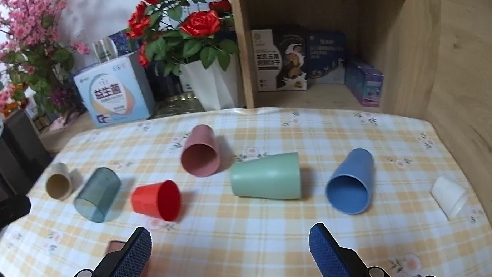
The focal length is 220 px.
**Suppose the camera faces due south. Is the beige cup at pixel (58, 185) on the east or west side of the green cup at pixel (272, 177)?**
east

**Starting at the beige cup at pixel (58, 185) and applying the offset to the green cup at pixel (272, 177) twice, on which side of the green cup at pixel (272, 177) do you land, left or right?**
right

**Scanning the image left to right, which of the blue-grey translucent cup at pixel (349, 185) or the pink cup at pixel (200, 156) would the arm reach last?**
the blue-grey translucent cup

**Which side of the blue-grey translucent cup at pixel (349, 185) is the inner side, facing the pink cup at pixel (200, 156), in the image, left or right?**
left

